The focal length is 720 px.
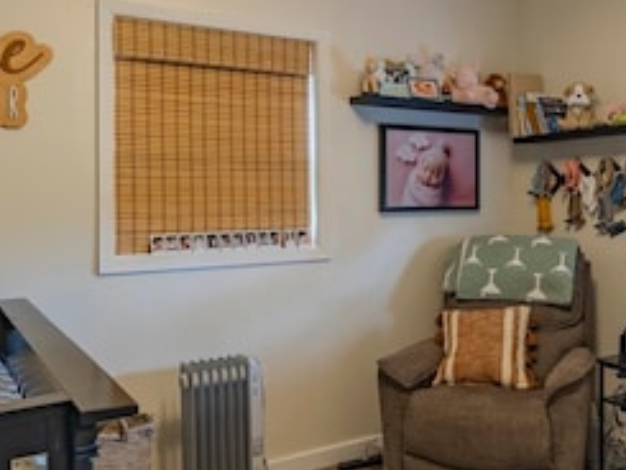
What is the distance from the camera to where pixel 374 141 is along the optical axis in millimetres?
3494

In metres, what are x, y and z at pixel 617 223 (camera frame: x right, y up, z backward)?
(1.43, 0.06, -3.25)

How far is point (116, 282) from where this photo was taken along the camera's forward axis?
298 cm

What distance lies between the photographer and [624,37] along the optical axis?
10.6 ft

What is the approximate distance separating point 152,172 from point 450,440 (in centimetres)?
160

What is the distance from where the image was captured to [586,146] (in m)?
3.46

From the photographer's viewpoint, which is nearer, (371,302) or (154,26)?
(154,26)

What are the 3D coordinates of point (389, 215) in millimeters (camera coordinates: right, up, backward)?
(394, 101, -3561)

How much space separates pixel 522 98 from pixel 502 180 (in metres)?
0.51

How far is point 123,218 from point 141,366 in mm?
601

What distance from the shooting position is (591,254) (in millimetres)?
3448

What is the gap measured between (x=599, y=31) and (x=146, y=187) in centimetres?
223

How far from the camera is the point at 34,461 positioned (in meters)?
1.49

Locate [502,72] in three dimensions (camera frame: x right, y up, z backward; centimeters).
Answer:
(104, 89, -383)

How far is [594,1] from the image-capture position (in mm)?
3377

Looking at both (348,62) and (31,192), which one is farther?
(348,62)

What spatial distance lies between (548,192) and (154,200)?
1.97 meters

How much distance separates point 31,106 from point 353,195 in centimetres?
143

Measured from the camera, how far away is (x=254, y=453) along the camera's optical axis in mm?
3022

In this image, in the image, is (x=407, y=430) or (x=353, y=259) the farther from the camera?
(x=353, y=259)

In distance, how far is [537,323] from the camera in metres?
3.15
